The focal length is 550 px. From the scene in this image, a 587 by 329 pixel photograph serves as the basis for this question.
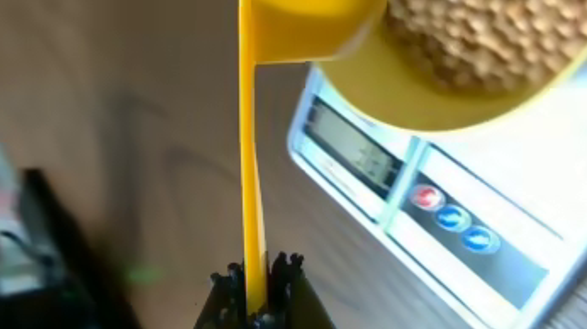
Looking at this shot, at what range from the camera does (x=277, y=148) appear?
351mm

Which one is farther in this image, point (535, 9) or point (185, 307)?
point (185, 307)

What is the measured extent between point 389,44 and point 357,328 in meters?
0.17

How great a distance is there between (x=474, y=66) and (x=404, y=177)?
0.243 feet

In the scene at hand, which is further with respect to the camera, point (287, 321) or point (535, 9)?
point (535, 9)

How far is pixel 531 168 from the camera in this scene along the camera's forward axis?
221mm

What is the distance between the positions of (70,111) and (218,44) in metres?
0.26

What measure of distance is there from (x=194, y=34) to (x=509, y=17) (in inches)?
10.31

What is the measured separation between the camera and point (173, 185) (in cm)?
43.5

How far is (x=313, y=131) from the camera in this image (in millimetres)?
306

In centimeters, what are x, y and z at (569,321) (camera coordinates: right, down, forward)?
(11.2, 6.3, 24.0)

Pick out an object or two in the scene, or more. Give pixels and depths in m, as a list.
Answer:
- scale (480,224): 0.241 m

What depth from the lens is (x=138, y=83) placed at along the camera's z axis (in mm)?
464

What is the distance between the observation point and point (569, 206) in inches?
8.40

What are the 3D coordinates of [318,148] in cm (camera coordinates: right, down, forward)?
(1.3, -0.9, 30.3)

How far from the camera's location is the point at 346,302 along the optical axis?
0.32 meters

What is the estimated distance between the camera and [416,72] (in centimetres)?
22.2

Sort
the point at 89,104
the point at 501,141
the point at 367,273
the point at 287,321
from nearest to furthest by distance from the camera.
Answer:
the point at 287,321 < the point at 501,141 < the point at 367,273 < the point at 89,104
